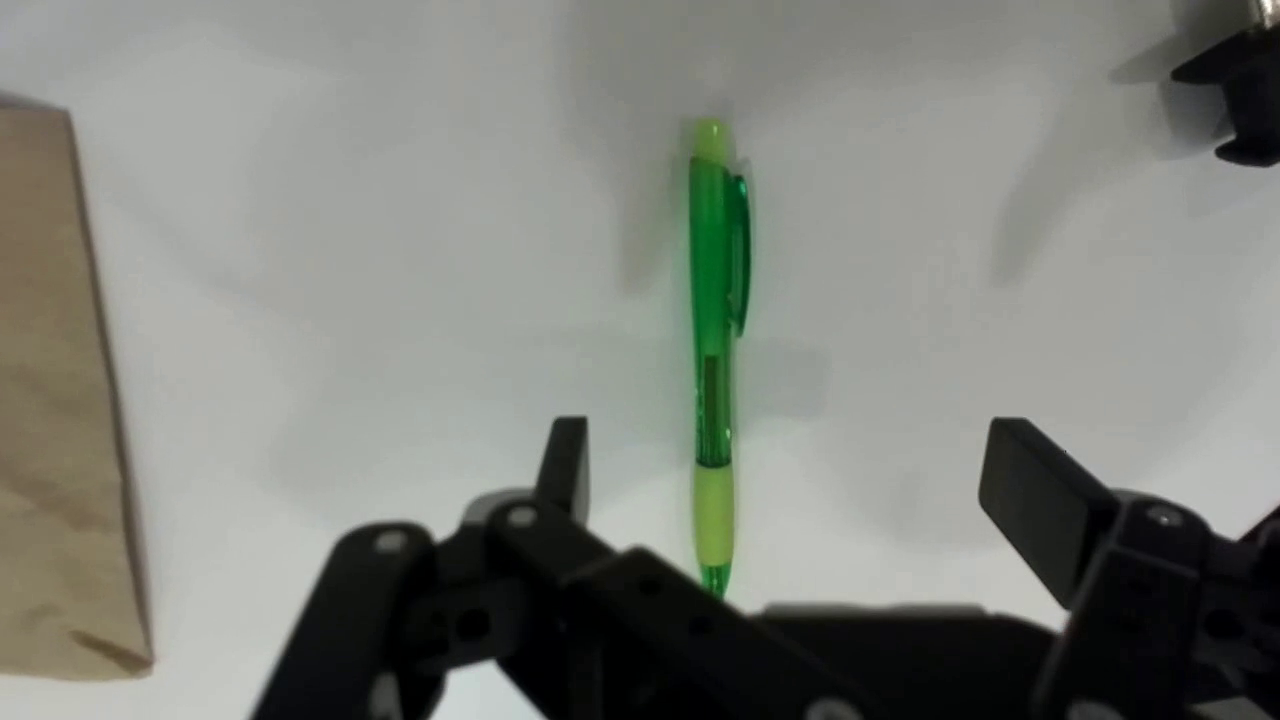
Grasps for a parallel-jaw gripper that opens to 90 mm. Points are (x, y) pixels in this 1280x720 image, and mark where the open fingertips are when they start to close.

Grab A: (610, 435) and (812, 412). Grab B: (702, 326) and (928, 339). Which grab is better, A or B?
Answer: A

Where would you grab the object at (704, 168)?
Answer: [[604, 417], [816, 428]]

